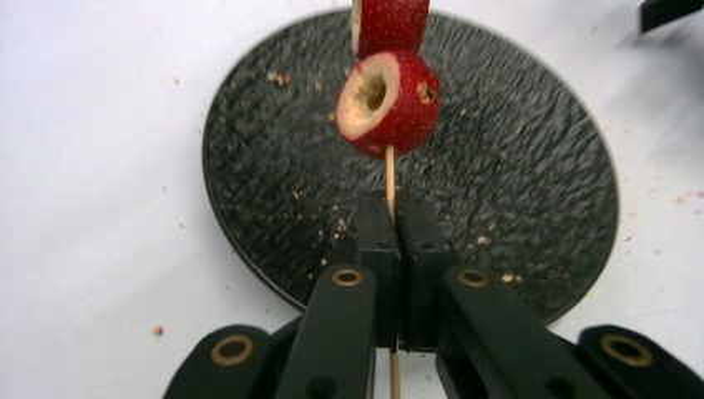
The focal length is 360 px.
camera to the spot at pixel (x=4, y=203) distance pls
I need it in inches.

around 6.6 in

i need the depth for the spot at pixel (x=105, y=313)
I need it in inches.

around 5.9 in

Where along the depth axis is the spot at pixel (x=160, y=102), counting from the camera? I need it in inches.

around 8.1 in

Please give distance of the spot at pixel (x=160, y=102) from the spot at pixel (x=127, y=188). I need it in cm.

around 5.8 cm

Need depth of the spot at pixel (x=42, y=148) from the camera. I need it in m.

around 0.184 m

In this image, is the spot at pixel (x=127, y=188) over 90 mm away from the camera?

yes

